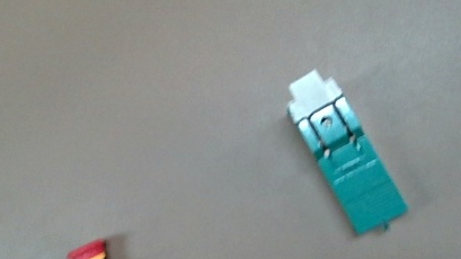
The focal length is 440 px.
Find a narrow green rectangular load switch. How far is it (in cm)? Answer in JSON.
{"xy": [324, 116], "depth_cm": 33.6}
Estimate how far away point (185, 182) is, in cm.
42.0
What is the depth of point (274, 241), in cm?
39.4
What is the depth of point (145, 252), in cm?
43.2
